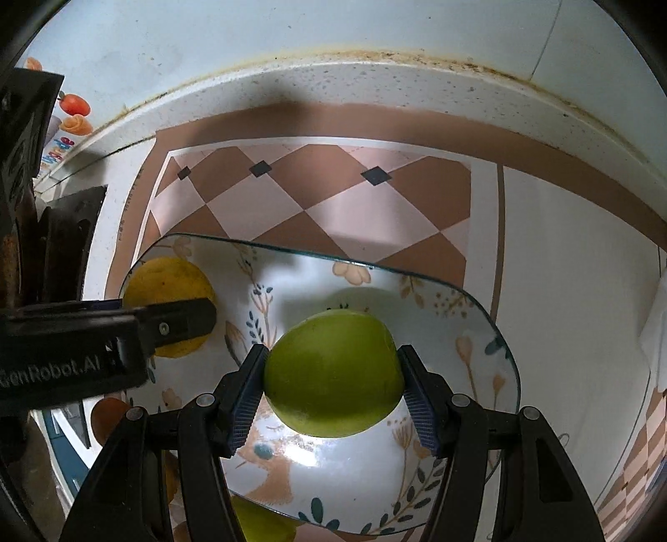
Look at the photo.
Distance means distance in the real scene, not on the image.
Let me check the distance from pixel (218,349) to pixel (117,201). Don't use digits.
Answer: nine inches
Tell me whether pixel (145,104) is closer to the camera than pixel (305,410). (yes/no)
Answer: no
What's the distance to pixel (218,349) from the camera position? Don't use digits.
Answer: six inches
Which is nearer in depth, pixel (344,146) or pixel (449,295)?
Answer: pixel (449,295)
